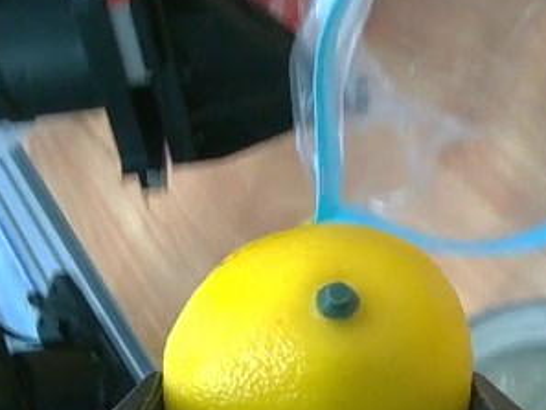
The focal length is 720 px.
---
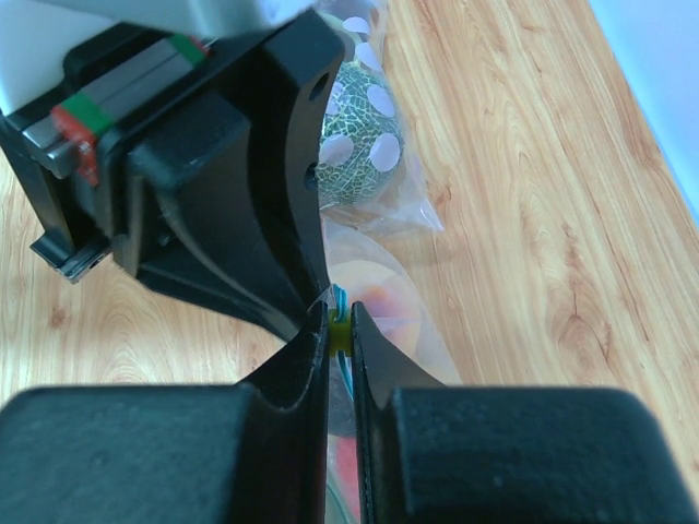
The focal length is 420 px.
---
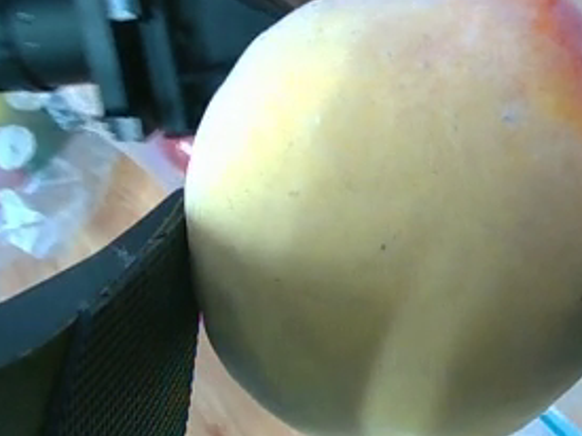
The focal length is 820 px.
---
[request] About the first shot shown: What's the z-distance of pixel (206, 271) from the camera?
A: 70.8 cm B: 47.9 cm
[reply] B
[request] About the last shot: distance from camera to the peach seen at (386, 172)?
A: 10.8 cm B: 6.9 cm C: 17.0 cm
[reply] A
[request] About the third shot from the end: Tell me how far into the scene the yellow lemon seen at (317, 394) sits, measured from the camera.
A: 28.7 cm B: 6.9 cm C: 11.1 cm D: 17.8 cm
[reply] C
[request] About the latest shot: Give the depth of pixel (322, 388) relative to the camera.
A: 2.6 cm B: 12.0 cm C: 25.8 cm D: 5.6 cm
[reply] B
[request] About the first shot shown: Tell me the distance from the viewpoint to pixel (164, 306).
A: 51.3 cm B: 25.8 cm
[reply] A
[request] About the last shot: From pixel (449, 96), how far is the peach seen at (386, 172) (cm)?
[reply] 1.3 cm
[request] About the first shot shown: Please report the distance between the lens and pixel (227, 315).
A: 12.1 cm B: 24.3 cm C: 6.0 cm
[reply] A
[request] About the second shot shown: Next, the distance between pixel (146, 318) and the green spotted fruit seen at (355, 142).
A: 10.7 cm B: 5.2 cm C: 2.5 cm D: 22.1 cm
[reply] D
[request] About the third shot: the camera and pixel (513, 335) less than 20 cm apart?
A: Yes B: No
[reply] A
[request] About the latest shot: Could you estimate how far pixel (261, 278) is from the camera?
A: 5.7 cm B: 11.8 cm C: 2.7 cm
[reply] B
